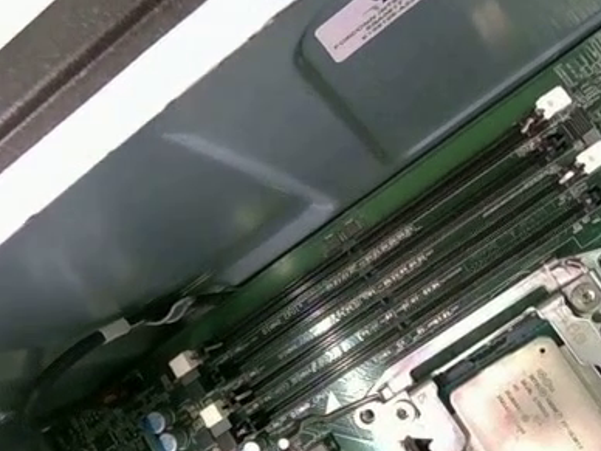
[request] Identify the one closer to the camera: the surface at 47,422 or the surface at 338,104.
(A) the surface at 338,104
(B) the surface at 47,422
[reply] (A)
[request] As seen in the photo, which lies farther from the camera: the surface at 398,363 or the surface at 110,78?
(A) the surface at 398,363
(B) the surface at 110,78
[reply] (A)
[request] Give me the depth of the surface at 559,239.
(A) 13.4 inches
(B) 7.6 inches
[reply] (B)
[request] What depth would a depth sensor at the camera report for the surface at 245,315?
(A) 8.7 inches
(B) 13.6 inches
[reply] (A)
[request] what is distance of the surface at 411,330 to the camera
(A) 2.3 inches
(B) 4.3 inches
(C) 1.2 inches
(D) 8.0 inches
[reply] (D)
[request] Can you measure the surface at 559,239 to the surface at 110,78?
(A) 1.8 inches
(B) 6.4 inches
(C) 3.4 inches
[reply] (B)
